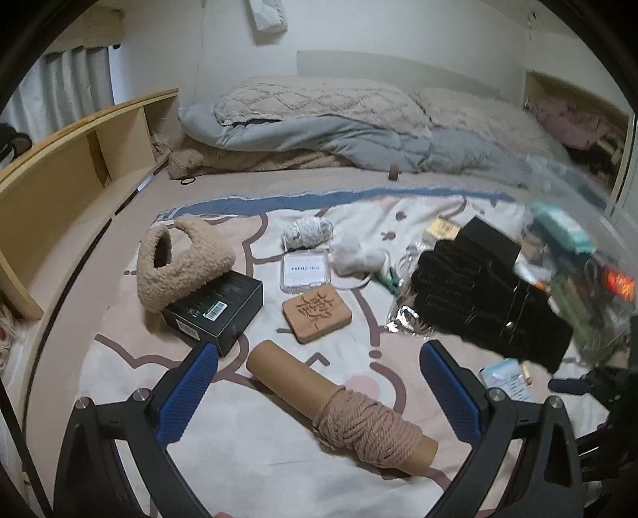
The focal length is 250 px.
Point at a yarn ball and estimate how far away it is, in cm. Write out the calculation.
Position in the image: (307, 233)
Edge pixels: (281, 237), (333, 228)
Span in pixels = sqrt((333 - 281)^2 + (237 - 228)^2) = 53 px
True span: about 8.5 cm
Depth = focal length * true span / span in pixels = 250 * 8.5 / 53 = 40.1 cm
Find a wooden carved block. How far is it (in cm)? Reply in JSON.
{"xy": [317, 311], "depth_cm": 30.5}
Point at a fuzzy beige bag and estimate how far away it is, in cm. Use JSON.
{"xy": [180, 263], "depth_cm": 23.3}
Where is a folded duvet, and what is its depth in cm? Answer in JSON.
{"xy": [339, 128], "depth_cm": 61.5}
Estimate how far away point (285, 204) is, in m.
0.494
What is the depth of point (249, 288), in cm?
29.4
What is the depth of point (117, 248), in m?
0.400
